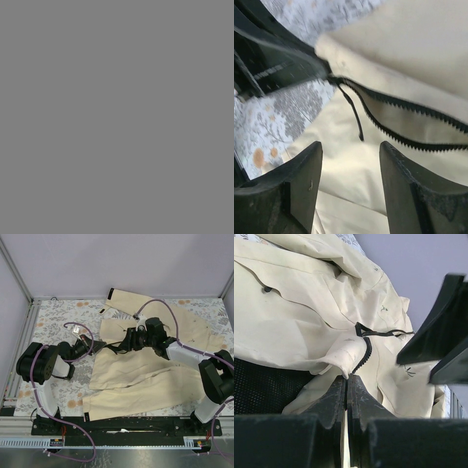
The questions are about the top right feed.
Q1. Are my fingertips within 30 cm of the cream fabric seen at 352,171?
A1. Yep.

